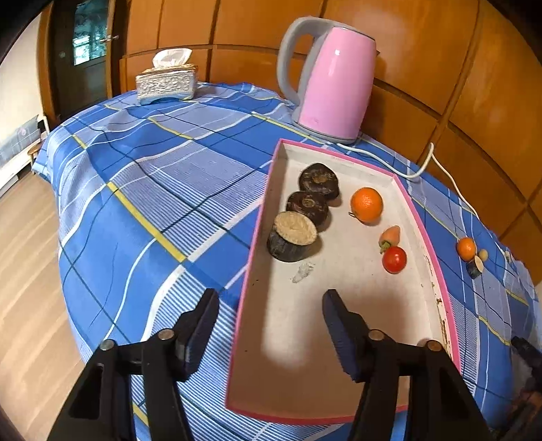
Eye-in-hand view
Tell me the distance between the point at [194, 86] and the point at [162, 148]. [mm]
About 326 mm.
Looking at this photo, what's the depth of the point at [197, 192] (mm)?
212 mm or so.
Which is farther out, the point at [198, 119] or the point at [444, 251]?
The point at [198, 119] lies farther out.
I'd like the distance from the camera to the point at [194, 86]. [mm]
468 mm.
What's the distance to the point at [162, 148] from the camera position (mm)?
Estimated at 273 mm.
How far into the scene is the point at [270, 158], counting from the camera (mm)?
I'd say 291 mm.
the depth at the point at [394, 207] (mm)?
259 mm, roughly.
